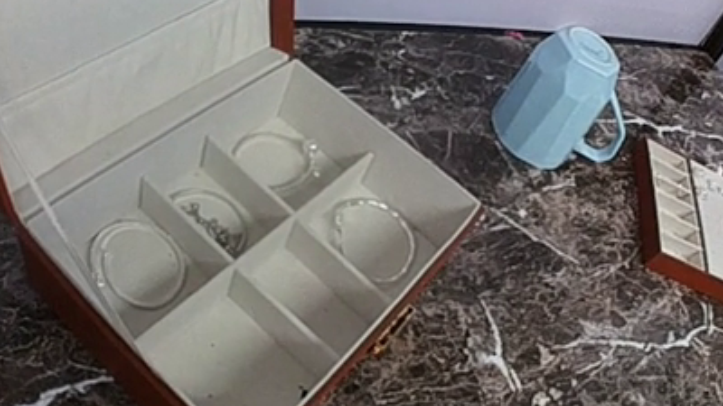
Measured in real life, the narrower of the jewelry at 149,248 and the pale blue mug is the jewelry.
The move from the jewelry at 149,248 to the pale blue mug at 555,98 in camera left/right, up/down and forward/back is 30 centimeters right, 10 centimeters up and 10 centimeters forward.
